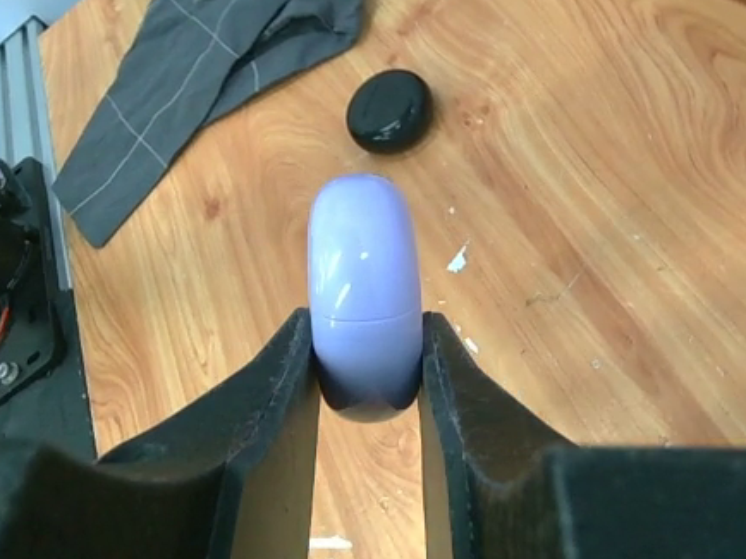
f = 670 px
[request] Give the true size of the small lavender plastic charging case seen at <363, 258> along its longest axis. No need to be exact. Tell me briefly.
[reply] 2 inches.
[request] How far would I have to move to get from the small lavender plastic charging case seen at <363, 258> to the black puck seen at <391, 112> in a straight line? No need to be exact. Tell me briefly.
[reply] I get 10 inches.
[request] Say which is more distant from the camera: the black puck seen at <391, 112> or the small lavender plastic charging case seen at <363, 258>. Tell me briefly.
[reply] The black puck is farther.
